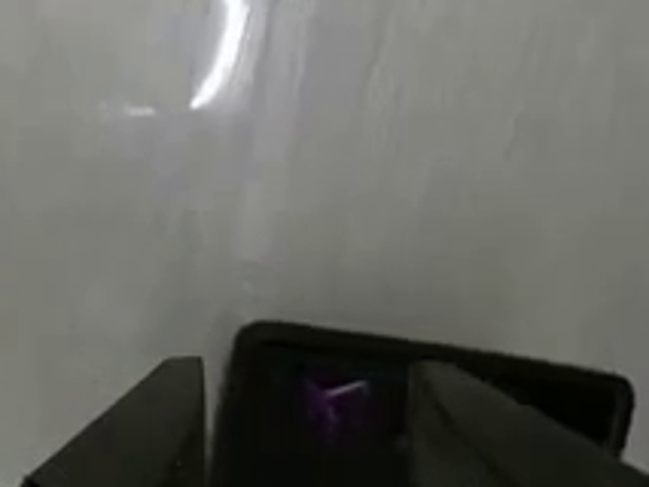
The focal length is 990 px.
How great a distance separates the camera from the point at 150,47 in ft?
0.889

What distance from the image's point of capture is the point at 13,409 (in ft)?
0.895

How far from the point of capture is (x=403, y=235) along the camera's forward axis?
304 millimetres

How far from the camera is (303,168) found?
0.290 metres

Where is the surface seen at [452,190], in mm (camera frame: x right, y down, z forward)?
(38, -16, 307)

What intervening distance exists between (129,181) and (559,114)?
135 millimetres

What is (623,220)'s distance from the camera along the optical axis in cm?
32.8

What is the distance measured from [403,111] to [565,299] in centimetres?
8.3

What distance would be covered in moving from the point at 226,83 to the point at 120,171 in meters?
0.039

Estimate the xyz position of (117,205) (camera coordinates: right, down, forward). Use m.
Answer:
(-0.059, -0.011, 0.274)

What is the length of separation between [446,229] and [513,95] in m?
0.046

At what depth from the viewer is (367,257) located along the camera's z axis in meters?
0.301

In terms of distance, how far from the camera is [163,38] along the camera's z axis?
0.891 ft

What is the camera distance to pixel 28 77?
0.261 meters

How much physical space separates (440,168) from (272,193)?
2.09 inches

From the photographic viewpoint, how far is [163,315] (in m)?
0.283

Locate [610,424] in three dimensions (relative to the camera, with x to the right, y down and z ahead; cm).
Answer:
(7.6, 4.8, 27.4)

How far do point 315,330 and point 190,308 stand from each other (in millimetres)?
58
